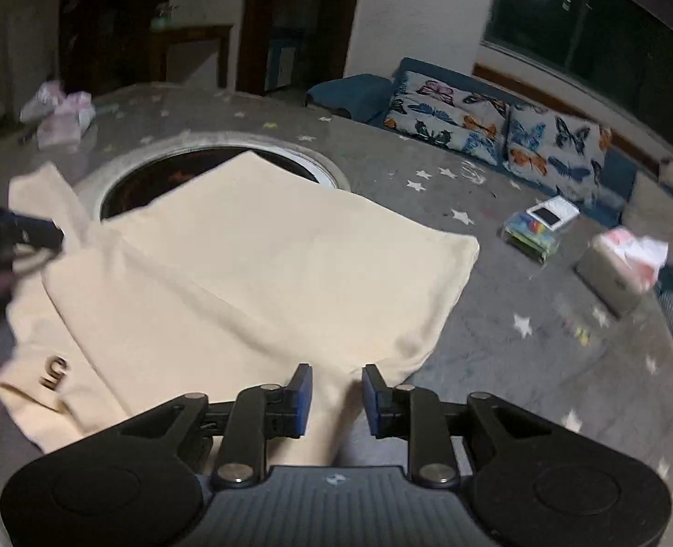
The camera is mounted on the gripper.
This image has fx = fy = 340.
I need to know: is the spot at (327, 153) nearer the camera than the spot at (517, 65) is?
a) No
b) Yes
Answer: b
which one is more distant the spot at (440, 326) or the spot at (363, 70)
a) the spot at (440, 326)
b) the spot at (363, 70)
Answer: b
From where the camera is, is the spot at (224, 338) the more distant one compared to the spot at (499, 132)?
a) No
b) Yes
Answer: a
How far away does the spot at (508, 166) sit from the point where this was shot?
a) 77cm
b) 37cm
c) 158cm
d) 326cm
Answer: c
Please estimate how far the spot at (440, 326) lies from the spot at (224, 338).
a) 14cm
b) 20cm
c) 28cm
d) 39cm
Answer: a
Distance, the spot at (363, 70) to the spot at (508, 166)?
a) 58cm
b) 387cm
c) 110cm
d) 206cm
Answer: c
